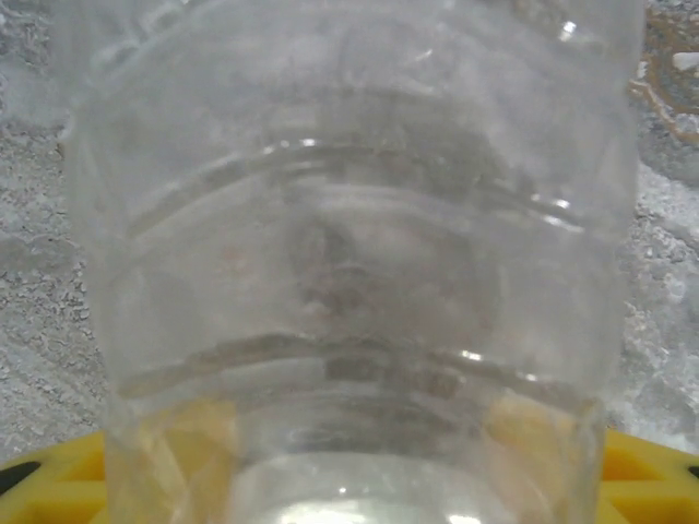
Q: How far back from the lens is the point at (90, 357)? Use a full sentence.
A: Relative to the camera, the point at (90, 357) sits at a depth of 10.4cm.
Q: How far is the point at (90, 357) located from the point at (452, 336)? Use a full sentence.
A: Measured in 3D, the distance from the point at (90, 357) to the point at (452, 336) is 8.9cm.
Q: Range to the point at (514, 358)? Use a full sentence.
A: The point at (514, 358) is at a depth of 10.5cm.
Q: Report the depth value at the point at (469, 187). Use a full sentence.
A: The range from the camera to the point at (469, 187) is 10.6cm.
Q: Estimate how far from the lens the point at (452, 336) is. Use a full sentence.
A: Seen from the camera, the point at (452, 336) lies at a depth of 10.5cm.
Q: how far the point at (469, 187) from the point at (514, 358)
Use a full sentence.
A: Going straight from the point at (469, 187) to the point at (514, 358) covers 4.4cm.
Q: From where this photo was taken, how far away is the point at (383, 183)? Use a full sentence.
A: The distance from the camera to the point at (383, 183) is 10.6cm.
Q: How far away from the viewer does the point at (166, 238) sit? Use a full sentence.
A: The estimated depth of the point at (166, 238) from the camera is 10.5cm.
